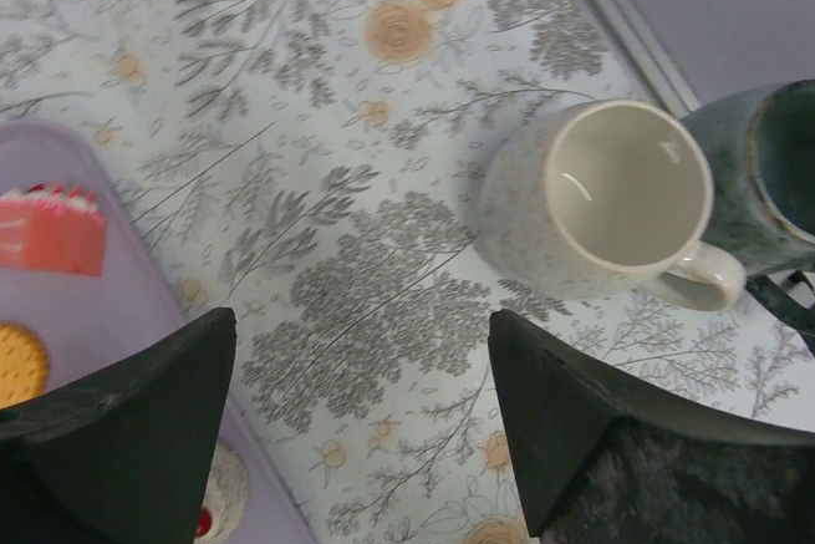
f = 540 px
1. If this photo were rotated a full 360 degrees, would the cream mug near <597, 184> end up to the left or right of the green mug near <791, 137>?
left
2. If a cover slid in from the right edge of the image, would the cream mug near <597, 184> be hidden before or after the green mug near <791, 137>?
after
